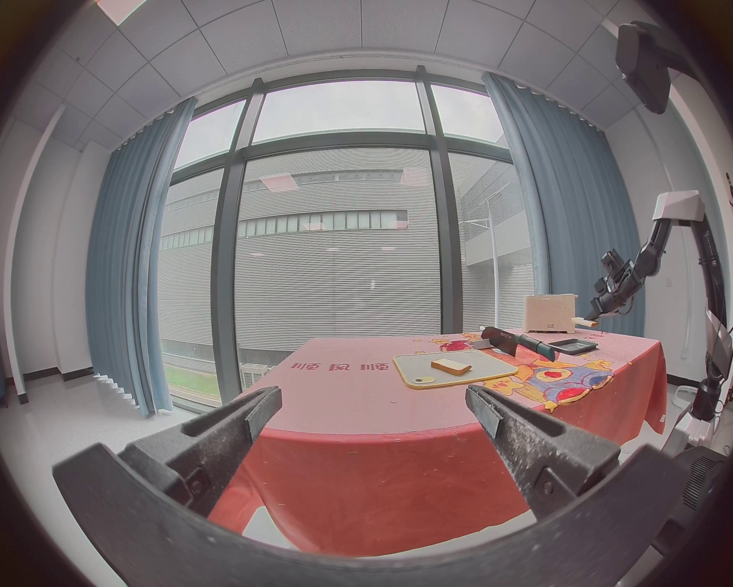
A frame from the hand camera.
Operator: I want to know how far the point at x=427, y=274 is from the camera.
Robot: 119.1 cm.
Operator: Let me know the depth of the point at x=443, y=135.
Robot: 106.5 cm.
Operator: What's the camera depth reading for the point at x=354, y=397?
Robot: 31.4 cm.
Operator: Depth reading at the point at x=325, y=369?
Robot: 44.3 cm.
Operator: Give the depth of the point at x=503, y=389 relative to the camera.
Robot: 29.5 cm.
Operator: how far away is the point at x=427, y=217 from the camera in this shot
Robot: 118.9 cm.
